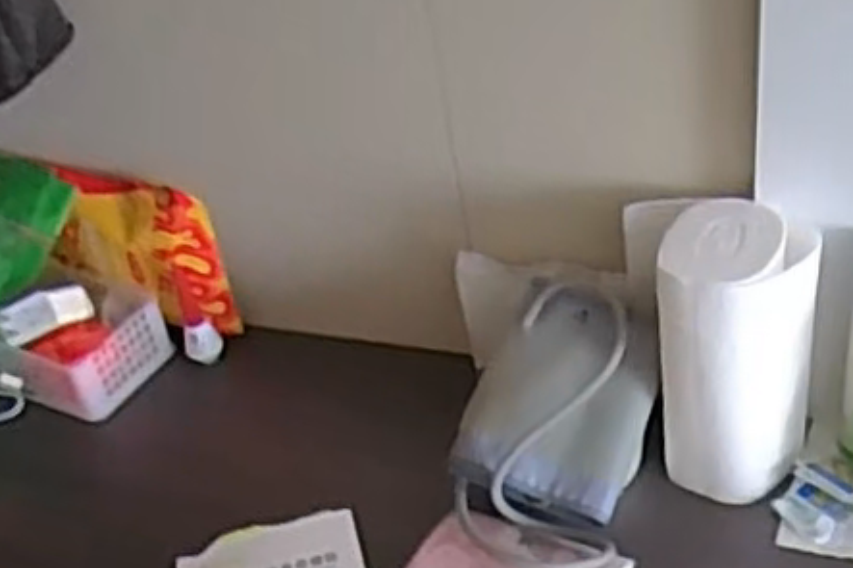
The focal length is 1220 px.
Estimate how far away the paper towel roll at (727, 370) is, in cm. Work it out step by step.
Edge pixels: (747, 199), (719, 504)
Actual size ≈ 20.4 cm
Size in pixels = √((747 - 719)² + (504 - 199)²) = 306 px
Distance = focal length × actual size / size in pixels = 1220 × 20.4 / 306 = 81.3 cm
